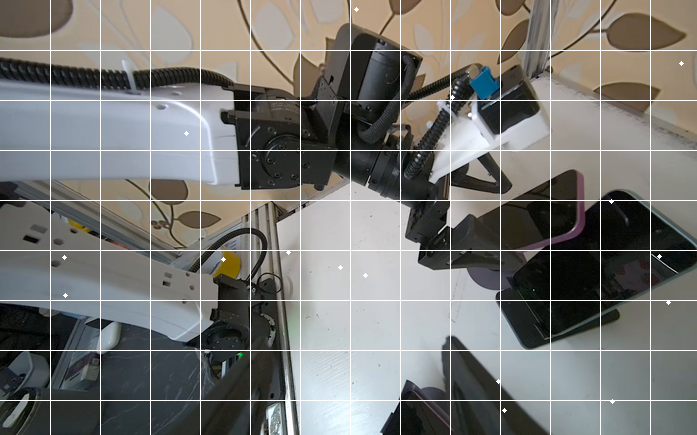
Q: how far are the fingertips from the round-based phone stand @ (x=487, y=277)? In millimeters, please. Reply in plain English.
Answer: The gap from the gripper tips to the round-based phone stand @ (x=487, y=277) is around 329 millimetres.
